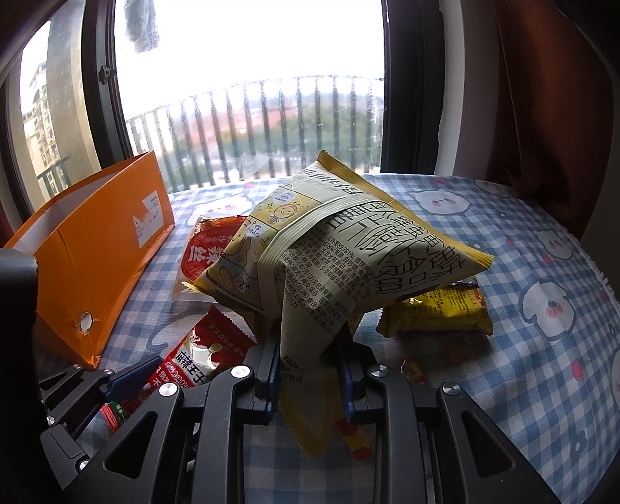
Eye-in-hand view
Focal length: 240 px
**Question:** Depth of the point at x=286, y=201 from the viewer? Round it. Answer in a sentence.
**Answer:** That's 12 cm.

**Question:** Depth of the point at x=360, y=133 from the viewer? Round it. Answer in a sentence.
**Answer:** That's 52 cm.

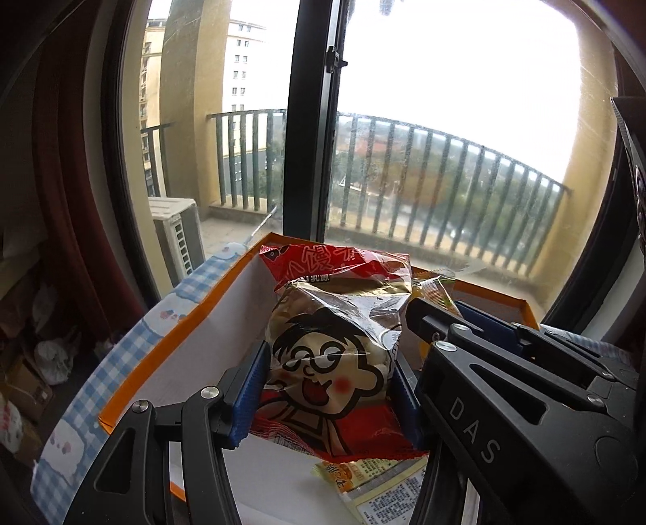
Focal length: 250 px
**Question:** Depth of the point at x=165, y=243 from the viewer? Round it. Answer in a sentence.
**Answer:** That's 117 cm.

**Question:** Depth of the point at x=417, y=390 from the viewer? Round it. Answer in a sentence.
**Answer:** That's 7 cm.

